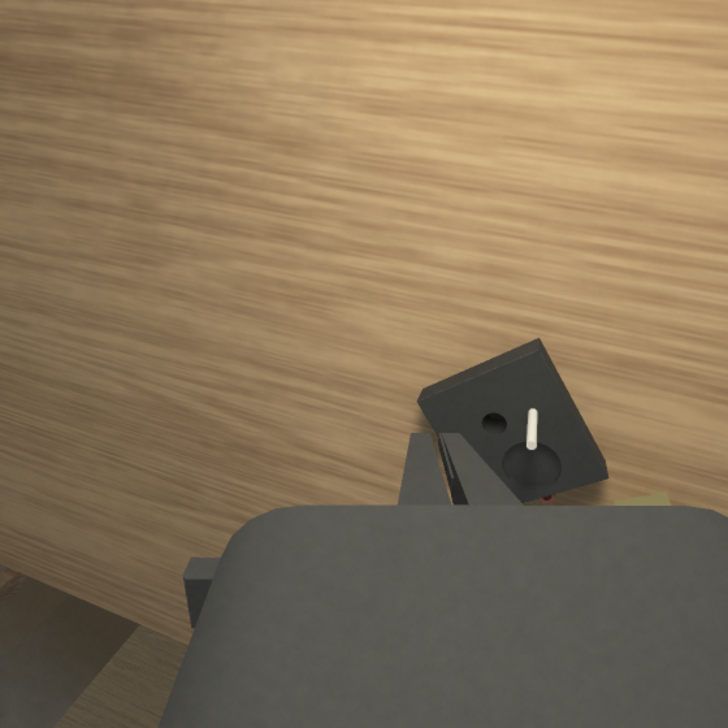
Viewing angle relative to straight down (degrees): 29
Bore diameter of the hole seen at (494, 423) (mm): 15
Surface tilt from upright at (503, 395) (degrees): 90
